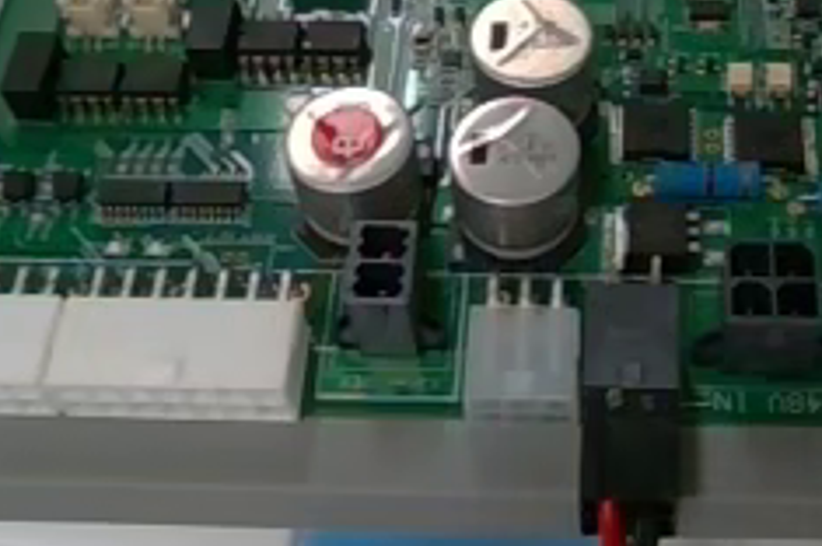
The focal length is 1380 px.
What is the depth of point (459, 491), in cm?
17.4
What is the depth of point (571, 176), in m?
0.181
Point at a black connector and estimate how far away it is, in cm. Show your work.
Pixel: (631, 348)
Endpoints: (631, 281), (631, 516)
Apparent span = 516 - 281 = 235 px
True span ≈ 3.0 cm
Distance from the camera = focal length · true span / apparent span = 1380 · 3.0 / 235 = 17.6 cm
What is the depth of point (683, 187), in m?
0.195
